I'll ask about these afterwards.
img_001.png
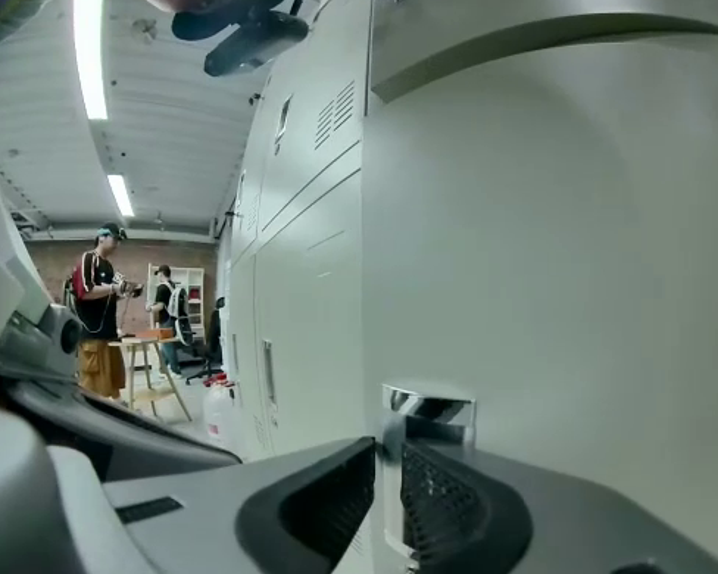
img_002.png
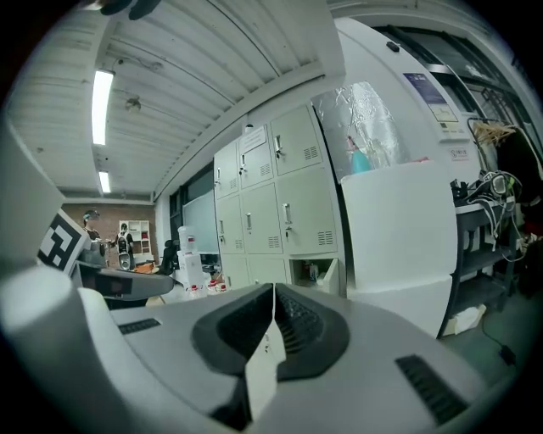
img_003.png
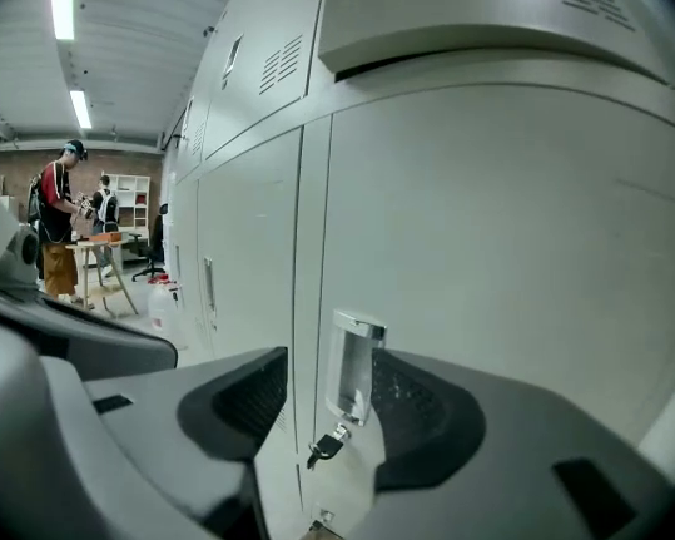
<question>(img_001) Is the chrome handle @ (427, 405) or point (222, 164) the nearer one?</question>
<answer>the chrome handle @ (427, 405)</answer>
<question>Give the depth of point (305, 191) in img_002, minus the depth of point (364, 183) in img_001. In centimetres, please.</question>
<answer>48.0 cm</answer>
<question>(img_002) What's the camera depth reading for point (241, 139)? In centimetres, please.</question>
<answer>89.1 cm</answer>
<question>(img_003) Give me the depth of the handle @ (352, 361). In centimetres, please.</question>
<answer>13.8 cm</answer>
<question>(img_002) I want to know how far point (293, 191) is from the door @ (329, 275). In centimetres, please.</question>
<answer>44.3 cm</answer>
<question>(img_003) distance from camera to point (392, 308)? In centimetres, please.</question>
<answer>11.3 cm</answer>
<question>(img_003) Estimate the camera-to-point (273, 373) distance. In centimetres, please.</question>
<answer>8.2 cm</answer>
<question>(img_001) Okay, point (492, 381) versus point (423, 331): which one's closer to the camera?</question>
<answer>point (492, 381)</answer>
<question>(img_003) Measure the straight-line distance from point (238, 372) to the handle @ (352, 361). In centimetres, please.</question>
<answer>9.4 cm</answer>
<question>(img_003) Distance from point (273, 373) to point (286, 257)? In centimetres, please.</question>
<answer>10.2 cm</answer>
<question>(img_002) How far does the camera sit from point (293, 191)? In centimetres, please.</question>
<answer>67.1 cm</answer>
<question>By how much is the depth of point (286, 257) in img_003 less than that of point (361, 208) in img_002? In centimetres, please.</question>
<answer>30.1 cm</answer>
